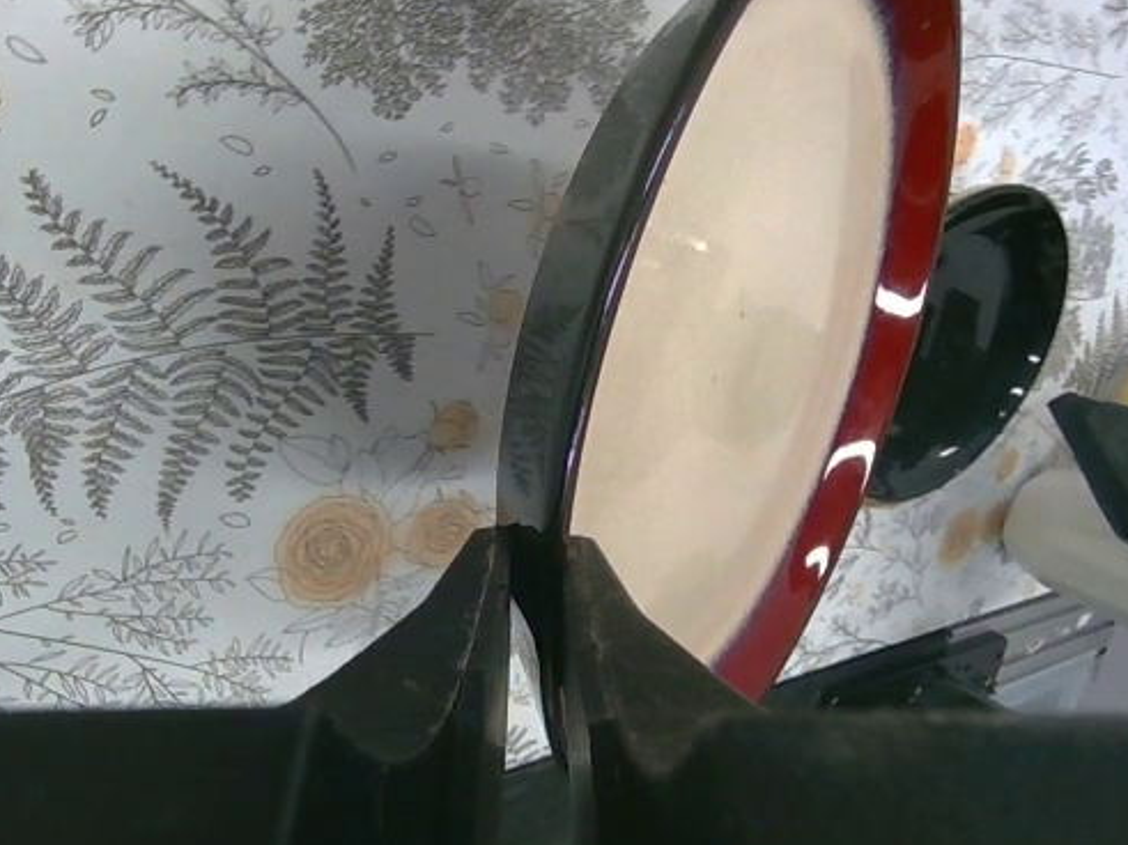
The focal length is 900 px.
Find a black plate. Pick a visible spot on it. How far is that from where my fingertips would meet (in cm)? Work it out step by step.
Where the fingertips would meet: pixel (536, 551), depth ≈ 14.9 cm
Black plate: pixel (1000, 283), depth ≈ 42.0 cm
Forward = object depth - fingertip depth = 42.0 - 14.9 = 27.1 cm
Right of the fingertips ≈ 21.5 cm
Down from the fingertips ≈ -9.2 cm
Total distance = √(forward² + right² + down²) = √(27.1² + 21.5² + (-9.2)²) = 35.8 cm
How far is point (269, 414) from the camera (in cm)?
26.8
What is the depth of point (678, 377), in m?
0.196
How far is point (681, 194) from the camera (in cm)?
16.8
